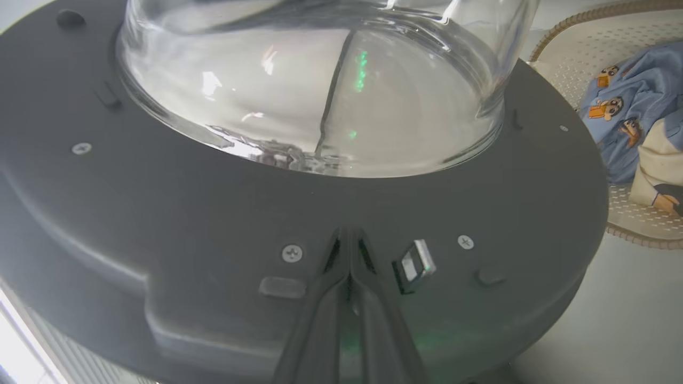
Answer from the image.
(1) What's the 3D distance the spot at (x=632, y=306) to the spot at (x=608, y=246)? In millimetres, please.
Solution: roughly 91 millimetres
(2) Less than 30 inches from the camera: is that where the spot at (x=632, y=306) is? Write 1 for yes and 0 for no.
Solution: 1
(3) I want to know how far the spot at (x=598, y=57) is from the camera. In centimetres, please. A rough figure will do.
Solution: The camera is 36 centimetres from the spot at (x=598, y=57).
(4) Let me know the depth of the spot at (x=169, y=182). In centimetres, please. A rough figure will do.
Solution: I'd estimate 10 centimetres.
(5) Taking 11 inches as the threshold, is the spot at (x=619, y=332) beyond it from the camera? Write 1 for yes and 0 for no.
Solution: 1
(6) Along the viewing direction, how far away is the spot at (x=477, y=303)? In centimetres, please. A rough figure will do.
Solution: I'd say 10 centimetres.
